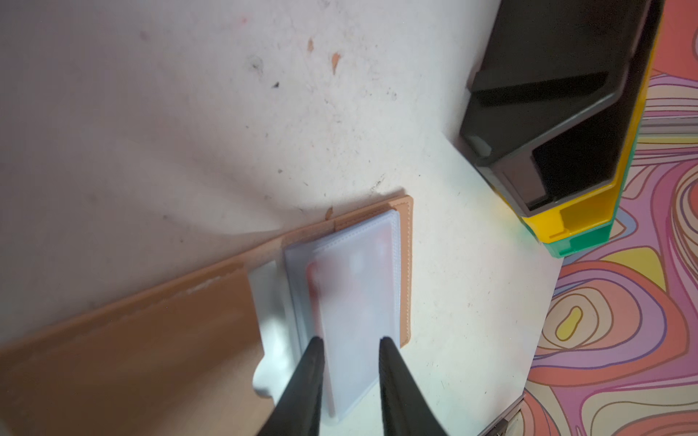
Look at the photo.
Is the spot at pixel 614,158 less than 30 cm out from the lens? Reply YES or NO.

YES

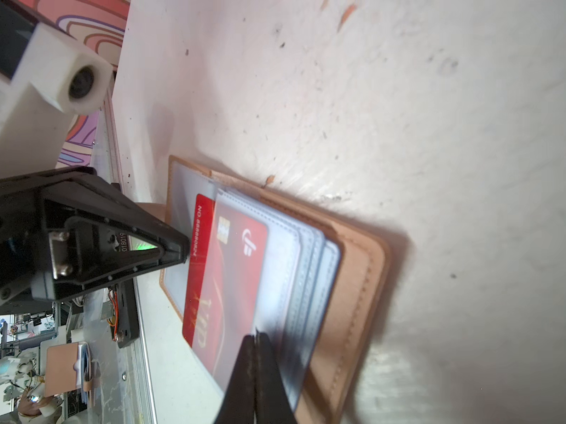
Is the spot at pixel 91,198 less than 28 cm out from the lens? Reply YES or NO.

YES

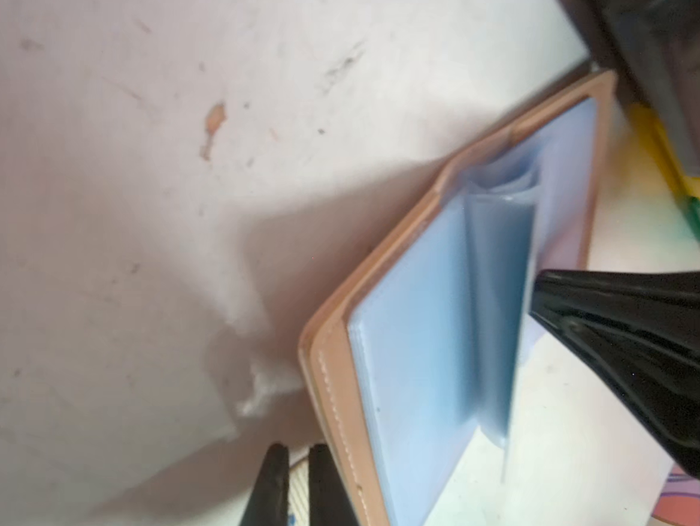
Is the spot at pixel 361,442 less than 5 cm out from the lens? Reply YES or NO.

NO

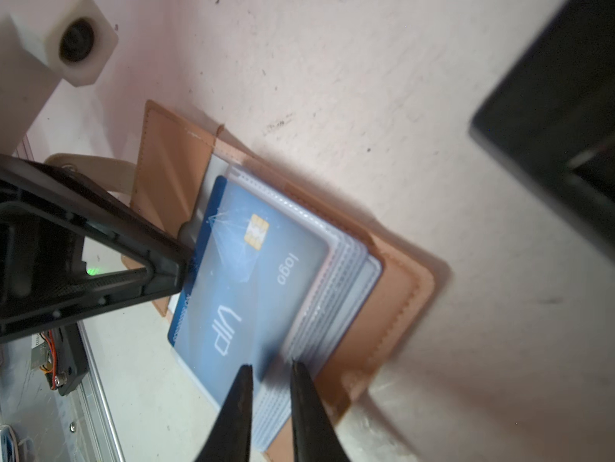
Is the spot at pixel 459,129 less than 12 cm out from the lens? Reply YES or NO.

YES

